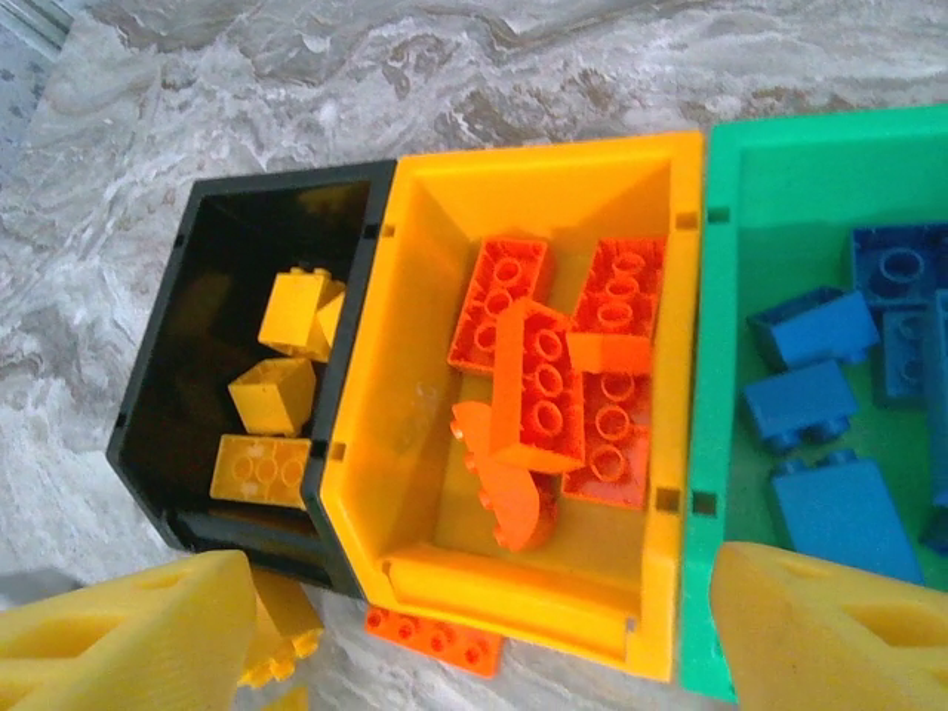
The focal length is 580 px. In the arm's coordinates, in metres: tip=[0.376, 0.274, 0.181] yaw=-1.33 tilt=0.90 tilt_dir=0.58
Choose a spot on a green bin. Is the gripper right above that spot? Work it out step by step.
Green bin: at (770, 208)
Where the gripper would land: (638, 579)
Gap right in the image ~ 0.071 m
Gap up in the image ~ 0.127 m
Image right, in the arm's axes = (cos(yaw), sin(yaw)) = (cos(-1.33), sin(-1.33)) = (0.238, -0.971)
Image up, in the arm's axes = (-sin(yaw), cos(yaw)) = (0.971, 0.238)
Move = gap right * image right + gap up * image up = 0.071 * (0.238, -0.971) + 0.127 * (0.971, 0.238) = (0.140, -0.039) m
New position = tip + move = (0.376, 0.274) + (0.140, -0.039) = (0.516, 0.235) m
Distance to move = sqrt(0.140**2 + (-0.039)**2) = 0.145 m
Lined up (within 0.02 m)? 0.145 >= 0.02, so no
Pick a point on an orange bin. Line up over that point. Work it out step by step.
Orange bin: at (400, 445)
Where the gripper would land: (638, 579)
Gap right in the image ~ -0.081 m
Gap up in the image ~ 0.054 m
Image right, in the arm's axes = (cos(yaw), sin(yaw)) = (cos(-1.33), sin(-1.33)) = (0.238, -0.971)
Image up, in the arm's axes = (-sin(yaw), cos(yaw)) = (0.971, 0.238)
Move = gap right * image right + gap up * image up = -0.081 * (0.238, -0.971) + 0.054 * (0.971, 0.238) = (0.033, 0.092) m
New position = tip + move = (0.376, 0.274) + (0.033, 0.092) = (0.409, 0.366) m
Distance to move = sqrt(0.033**2 + 0.092**2) = 0.098 m
Lined up already (within 0.02 m)? 0.098 >= 0.02, so no
